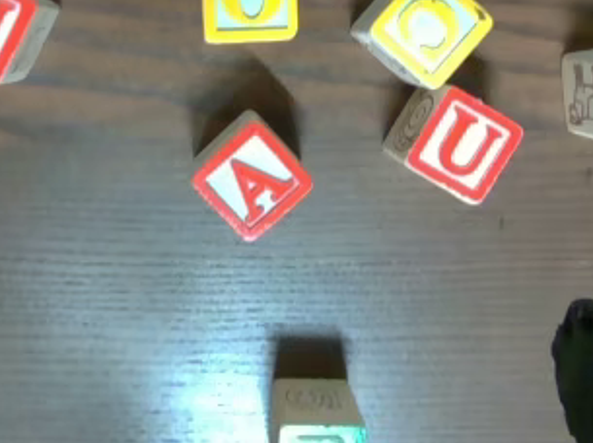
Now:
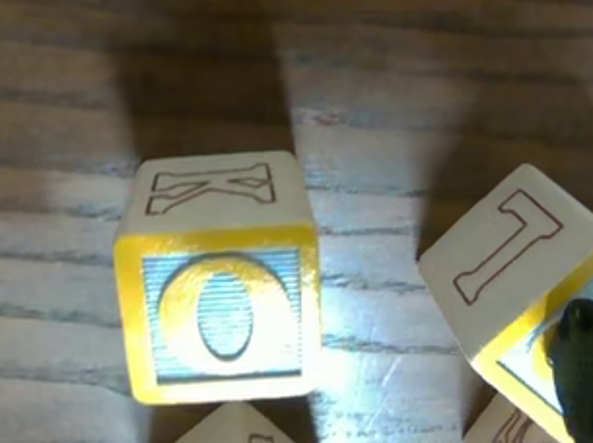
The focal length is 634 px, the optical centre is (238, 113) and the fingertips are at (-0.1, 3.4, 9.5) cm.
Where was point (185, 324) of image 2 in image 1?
out of view
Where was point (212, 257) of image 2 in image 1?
out of view
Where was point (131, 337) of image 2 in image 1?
[206, 3]
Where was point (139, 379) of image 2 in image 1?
[209, 28]
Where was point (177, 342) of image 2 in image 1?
[228, 8]
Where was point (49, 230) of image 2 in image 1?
[153, 0]
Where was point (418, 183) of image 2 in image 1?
out of view
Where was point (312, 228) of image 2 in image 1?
out of view
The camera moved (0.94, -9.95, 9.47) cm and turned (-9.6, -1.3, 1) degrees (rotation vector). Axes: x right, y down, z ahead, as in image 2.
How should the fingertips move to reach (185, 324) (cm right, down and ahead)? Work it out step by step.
Same point in image 1: out of view, so can't triangulate
Depth by eye ≈ 9.3 cm
Right of the camera = (x - centre x) · depth / focal length = (185 - 238) · 9.3 / 634 = -0.8 cm
Down from the camera = (y - centre y) · depth / focal length = (324 - 113) · 9.3 / 634 = 3.1 cm
Offset = (right, down, depth) - fingertips = (-0.8, 3.1, 9.3) - (-0.1, 3.4, 9.5) = (-0.7, -0.3, -0.2) cm
Between the fingers? yes
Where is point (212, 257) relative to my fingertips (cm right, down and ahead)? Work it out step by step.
Same point in image 1: out of view, so can't triangulate
Depth by eye ≈ 9.0 cm
Right of the camera = (x - centre x) · depth / focal length = (212 - 238) · 9.0 / 634 = -0.4 cm
Down from the camera = (y - centre y) · depth / focal length = (257 - 113) · 9.0 / 634 = 2.0 cm
Offset = (right, down, depth) - fingertips = (-0.4, 2.0, 9.0) - (-0.1, 3.4, 9.5) = (-0.3, -1.4, -0.5) cm
Between the fingers? maybe
